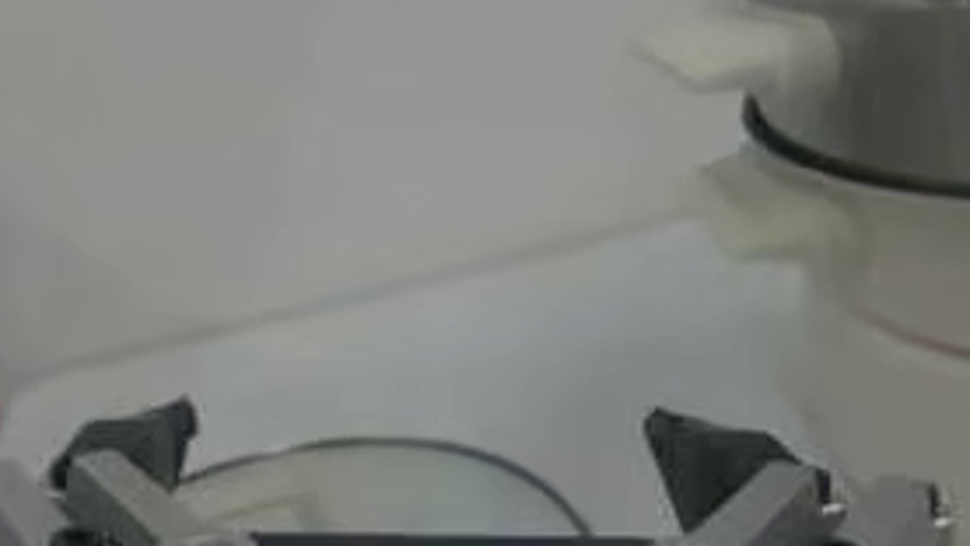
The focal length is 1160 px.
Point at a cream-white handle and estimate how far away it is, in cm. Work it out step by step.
Position in the image: (751, 208)
Edge pixels: (735, 258), (781, 183)
Span in pixels = √((781 - 735)² + (258 - 183)²) = 88 px
Actual span ≈ 3.0 cm
Distance = focal length · actual span / span in pixels = 1160 · 3.0 / 88 = 39.5 cm
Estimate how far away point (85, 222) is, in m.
0.744
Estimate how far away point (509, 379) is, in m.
0.609
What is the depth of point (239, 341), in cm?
73.9
